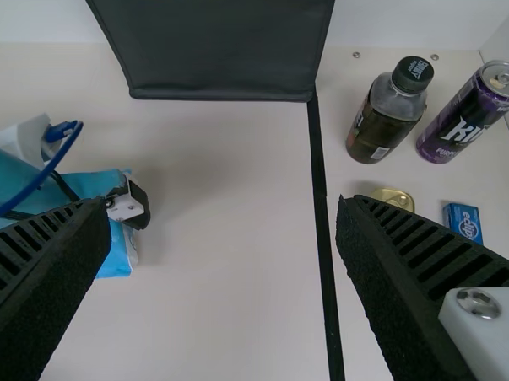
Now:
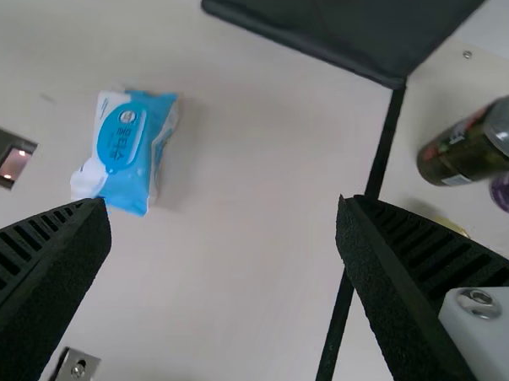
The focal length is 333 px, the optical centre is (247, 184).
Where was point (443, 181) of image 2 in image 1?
[372, 158]
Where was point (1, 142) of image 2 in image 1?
out of view
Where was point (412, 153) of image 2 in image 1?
[341, 145]
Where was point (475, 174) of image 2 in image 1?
[389, 142]
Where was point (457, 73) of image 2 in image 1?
[354, 71]
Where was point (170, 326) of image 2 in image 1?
[184, 365]
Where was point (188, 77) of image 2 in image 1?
[137, 153]
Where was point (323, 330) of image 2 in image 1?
[320, 320]
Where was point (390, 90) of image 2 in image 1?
[304, 103]
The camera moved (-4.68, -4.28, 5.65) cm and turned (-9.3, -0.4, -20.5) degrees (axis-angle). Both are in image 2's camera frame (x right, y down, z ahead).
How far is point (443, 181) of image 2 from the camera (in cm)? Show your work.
Same point in image 1: (372, 158)
Lens distortion: small
Without the rotation = (372, 158) rotated by (9.3, 0.4, 20.5) degrees = (387, 151)
Disparity in x = 387 - 443 = -56 px
Pixels from centre = 387 - 247 = 140 px
Depth = (focal length * move right - pixels from centre * move ahead) / disparity = (333 * (-4.68) - 140 * 5.65) / (-56) = (-1558.44 - 791) / (-56) = -2349.44 / (-56) = 42.0 cm
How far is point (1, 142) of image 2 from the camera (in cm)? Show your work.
Same point in image 1: out of view, so can't triangulate
Estimated depth: about 37.9 cm
